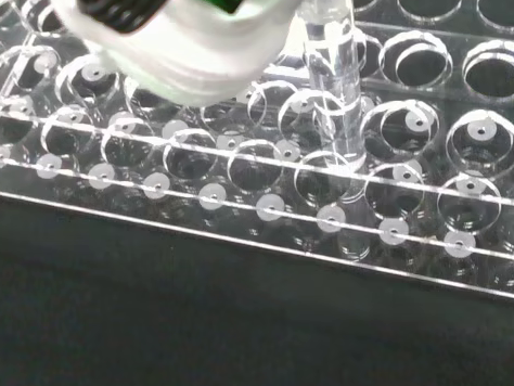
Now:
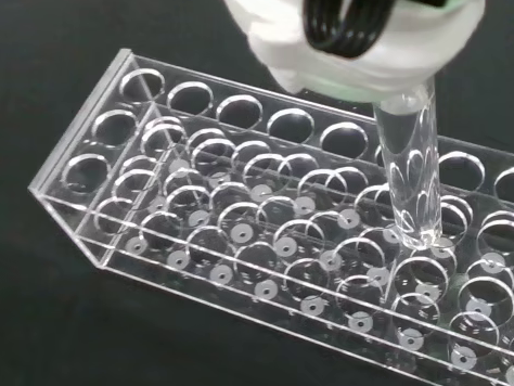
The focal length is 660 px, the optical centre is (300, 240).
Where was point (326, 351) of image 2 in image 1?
[237, 246]
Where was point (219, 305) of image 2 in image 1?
[105, 211]
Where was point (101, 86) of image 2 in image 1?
out of view
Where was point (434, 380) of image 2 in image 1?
[364, 260]
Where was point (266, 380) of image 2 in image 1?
[166, 288]
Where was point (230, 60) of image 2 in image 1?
out of view
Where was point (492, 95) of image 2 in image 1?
out of view
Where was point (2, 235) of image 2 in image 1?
out of view
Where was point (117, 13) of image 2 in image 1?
out of view
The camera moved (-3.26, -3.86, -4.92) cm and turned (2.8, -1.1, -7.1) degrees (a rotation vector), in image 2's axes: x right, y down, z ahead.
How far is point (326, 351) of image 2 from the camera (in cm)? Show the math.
Same point in image 1: (237, 246)
Lens distortion: small
Corrected for the turn = (237, 246) rotated by (-2.8, 1.1, 7.1) degrees = (247, 271)
Shift in y = 271 - 351 = -80 px
Pixels from centre = 271 - 240 = 31 px
Depth = (focal length × move down - pixels from centre × move ahead) / shift = (660 × (-3.86) - 31 × (-4.92)) / (-80) = (-2547.6 - (-152.52)) / (-80) = -2395.08 / (-80) = 29.9 cm
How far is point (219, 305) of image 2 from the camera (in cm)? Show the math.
Same point in image 1: (105, 211)
Lens distortion: small
Corrected for the turn = (105, 211) rotated by (-2.8, 1.1, 7.1) degrees = (122, 220)
Shift in x = 122 - 219 = -97 px
Pixels from centre = 122 - 300 = -178 px
Depth = (focal length × move right - pixels from centre × move ahead) / shift = (660 × (-3.26) - (-178) × (-4.92)) / (-97) = (-2151.6 - 875.76) / (-97) = -3027.36 / (-97) = 31.2 cm
